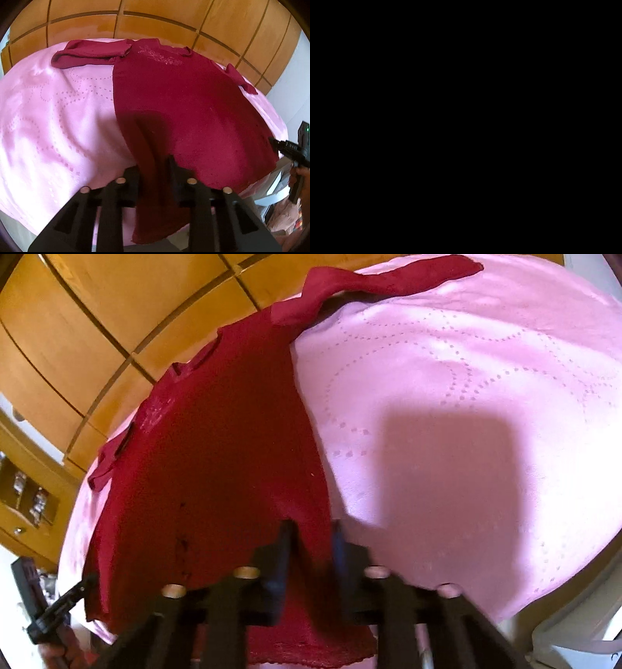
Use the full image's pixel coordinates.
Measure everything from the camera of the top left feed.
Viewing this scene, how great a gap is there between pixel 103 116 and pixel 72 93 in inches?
2.94

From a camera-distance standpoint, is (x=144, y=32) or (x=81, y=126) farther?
(x=144, y=32)

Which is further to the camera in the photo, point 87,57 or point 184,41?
point 184,41

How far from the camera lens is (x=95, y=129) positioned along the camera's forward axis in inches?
4.84

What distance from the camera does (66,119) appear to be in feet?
0.38

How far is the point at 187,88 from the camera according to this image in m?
0.21

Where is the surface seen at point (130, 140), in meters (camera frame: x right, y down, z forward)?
(-0.024, 0.011, 0.120)

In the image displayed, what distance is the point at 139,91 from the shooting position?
174 mm

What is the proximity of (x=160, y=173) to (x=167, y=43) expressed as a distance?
0.58 m

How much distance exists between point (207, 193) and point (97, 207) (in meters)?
0.07

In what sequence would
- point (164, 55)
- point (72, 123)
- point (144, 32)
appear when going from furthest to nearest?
point (144, 32)
point (164, 55)
point (72, 123)

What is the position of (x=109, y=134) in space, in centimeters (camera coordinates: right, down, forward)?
(-5.0, 0.5, 12.4)

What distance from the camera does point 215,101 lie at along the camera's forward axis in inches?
8.33

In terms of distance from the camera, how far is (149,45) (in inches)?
12.04

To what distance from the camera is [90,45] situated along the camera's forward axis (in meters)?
0.22

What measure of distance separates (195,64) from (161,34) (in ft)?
0.89

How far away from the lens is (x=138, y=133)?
126 mm
